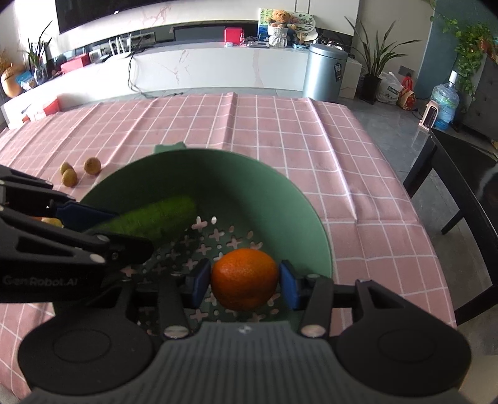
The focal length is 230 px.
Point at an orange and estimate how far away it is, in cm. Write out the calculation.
Location: (244, 278)
Edges: (211, 273), (276, 286)
Size in pixels = sqrt((276 - 211)^2 + (286 - 273)^2) = 66 px
Physical size ≈ 3.7 cm
Distance = focal length * physical size / size in pixels = 230 * 3.7 / 66 = 12.9 cm
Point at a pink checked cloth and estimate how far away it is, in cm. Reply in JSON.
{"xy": [313, 142], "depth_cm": 36.4}
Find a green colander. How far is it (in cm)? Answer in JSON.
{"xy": [248, 205], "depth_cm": 22.0}
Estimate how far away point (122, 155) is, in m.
0.33
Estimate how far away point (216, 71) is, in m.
1.42
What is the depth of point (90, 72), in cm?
127.8
